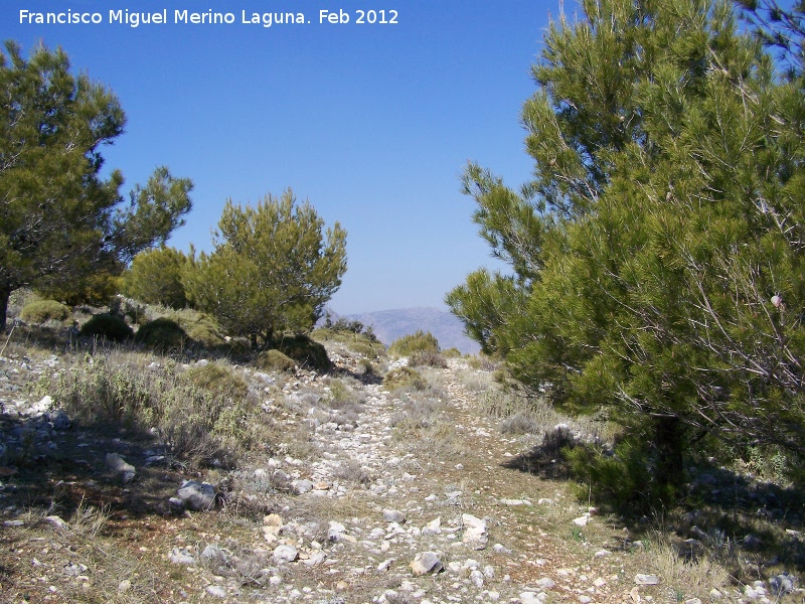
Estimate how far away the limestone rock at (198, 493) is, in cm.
523.4
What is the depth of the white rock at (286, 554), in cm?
464.1
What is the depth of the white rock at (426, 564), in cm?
461.3
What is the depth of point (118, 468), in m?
5.500
